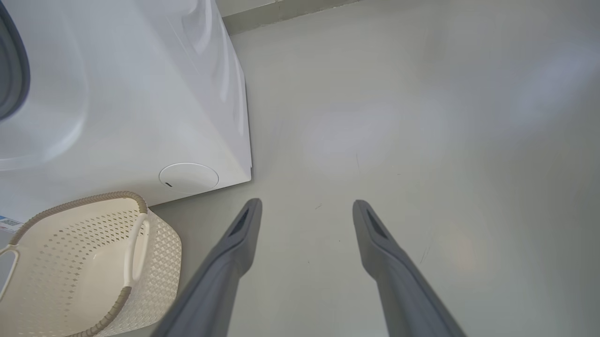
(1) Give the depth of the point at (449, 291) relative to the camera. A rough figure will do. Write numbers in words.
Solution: Thirty-two centimetres.
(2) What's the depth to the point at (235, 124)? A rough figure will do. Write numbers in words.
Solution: Forty-five centimetres.
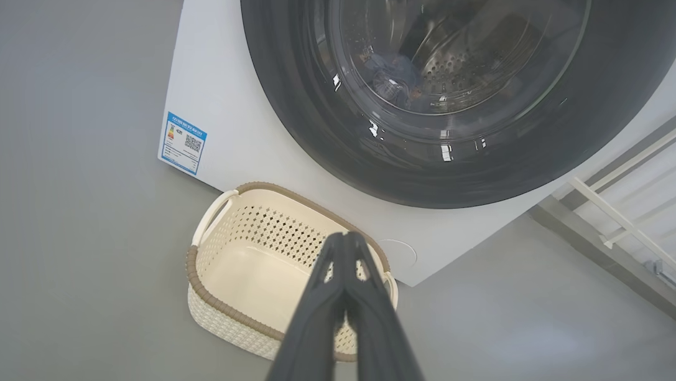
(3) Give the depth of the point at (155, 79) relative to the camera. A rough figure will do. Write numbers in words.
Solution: Sixty-nine centimetres.
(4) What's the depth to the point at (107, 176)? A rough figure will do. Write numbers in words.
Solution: Fifty-one centimetres.
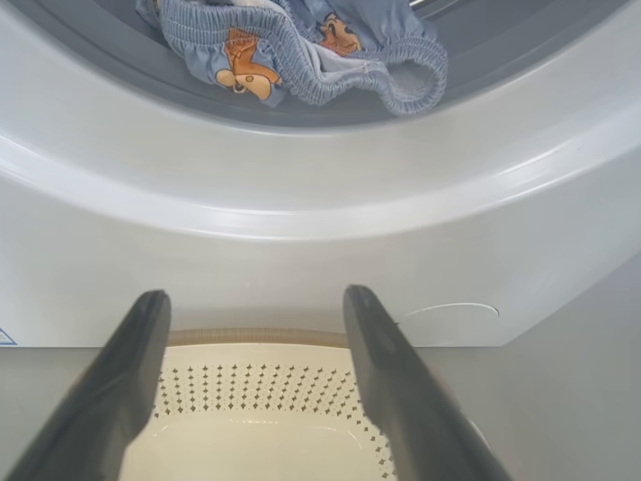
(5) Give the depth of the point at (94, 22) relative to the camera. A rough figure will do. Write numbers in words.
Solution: Seventeen centimetres.
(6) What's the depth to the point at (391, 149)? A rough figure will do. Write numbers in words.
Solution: Twenty-five centimetres.
